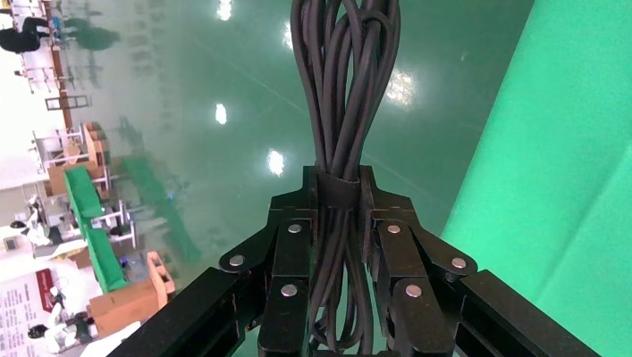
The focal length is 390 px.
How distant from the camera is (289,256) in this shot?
11.0cm

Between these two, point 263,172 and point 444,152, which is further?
point 263,172

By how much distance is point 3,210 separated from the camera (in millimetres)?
5093

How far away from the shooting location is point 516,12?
1.142ft

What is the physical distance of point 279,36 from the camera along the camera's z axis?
63.7cm

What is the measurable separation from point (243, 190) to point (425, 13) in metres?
0.603

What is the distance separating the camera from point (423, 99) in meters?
0.448

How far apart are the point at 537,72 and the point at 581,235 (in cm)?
15.5

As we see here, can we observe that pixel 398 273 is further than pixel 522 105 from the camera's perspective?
No

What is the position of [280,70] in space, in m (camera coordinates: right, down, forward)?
(-0.061, -0.184, 0.662)

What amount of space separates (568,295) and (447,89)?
0.240 meters

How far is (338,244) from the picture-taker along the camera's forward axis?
0.517 ft

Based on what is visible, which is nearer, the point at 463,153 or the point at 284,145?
the point at 463,153

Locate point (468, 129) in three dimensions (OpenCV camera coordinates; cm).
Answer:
(16.4, -5.2, 41.4)

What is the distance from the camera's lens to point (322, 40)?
144mm

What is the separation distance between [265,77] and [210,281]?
2.105 ft

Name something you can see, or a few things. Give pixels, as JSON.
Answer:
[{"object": "cable", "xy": [343, 87]}]

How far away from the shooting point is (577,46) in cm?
31.9
